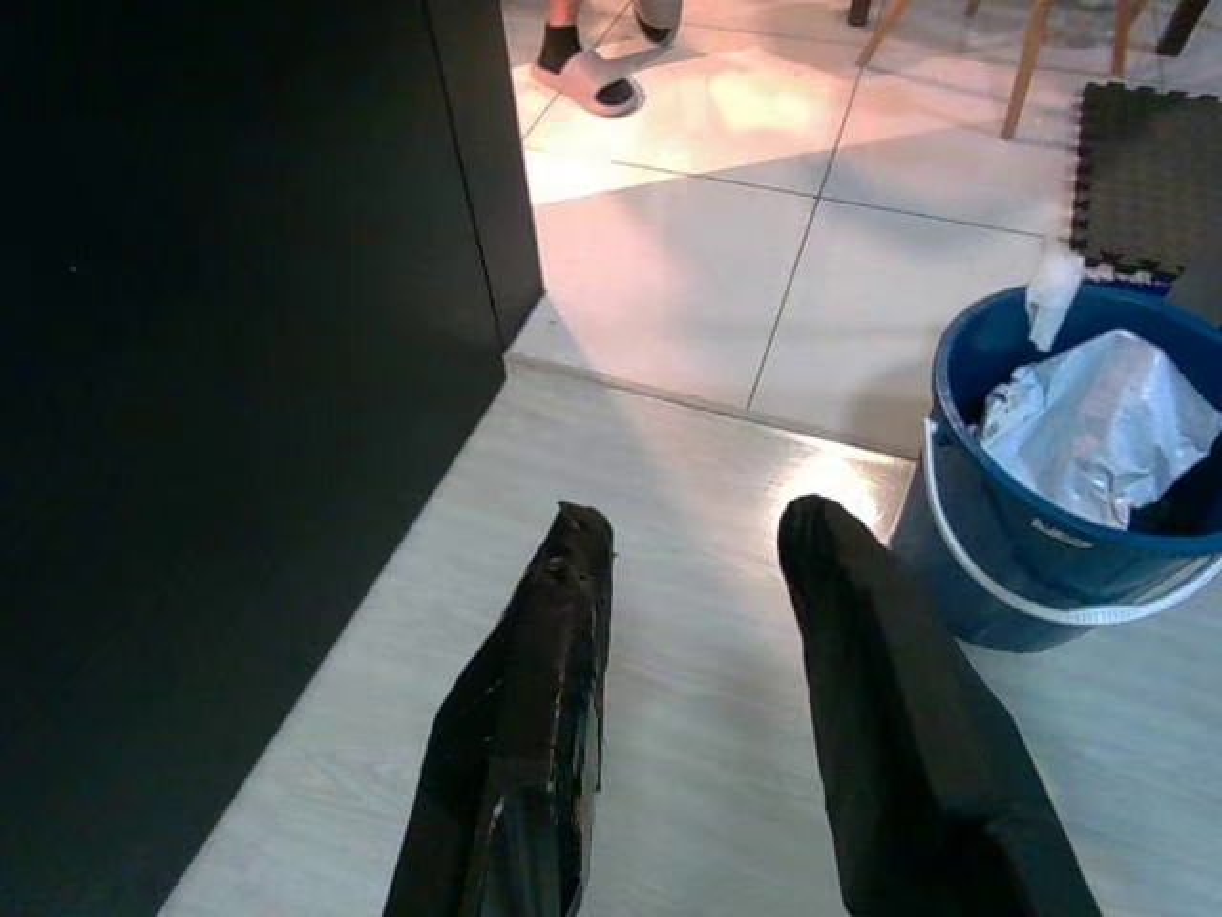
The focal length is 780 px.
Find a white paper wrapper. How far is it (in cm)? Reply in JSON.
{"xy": [1100, 425], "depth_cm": 71.8}
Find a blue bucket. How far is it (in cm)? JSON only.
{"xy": [1024, 574], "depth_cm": 66.3}
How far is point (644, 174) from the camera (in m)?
1.33
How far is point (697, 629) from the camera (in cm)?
84.3
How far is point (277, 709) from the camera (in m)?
0.79
